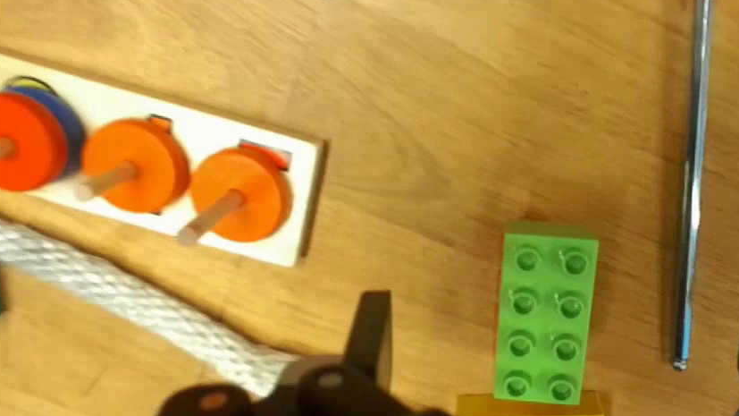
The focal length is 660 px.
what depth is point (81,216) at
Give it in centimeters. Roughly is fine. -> 30 centimeters
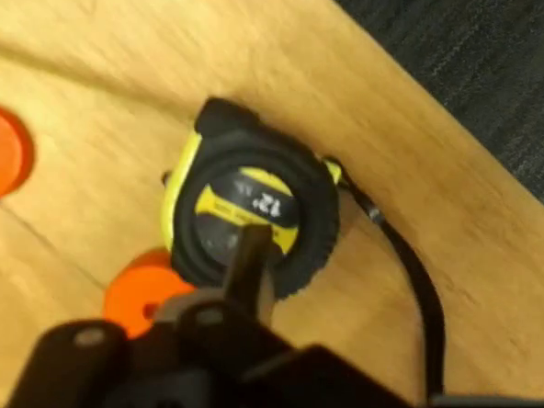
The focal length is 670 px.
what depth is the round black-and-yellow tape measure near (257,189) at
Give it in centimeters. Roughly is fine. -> 23 centimeters
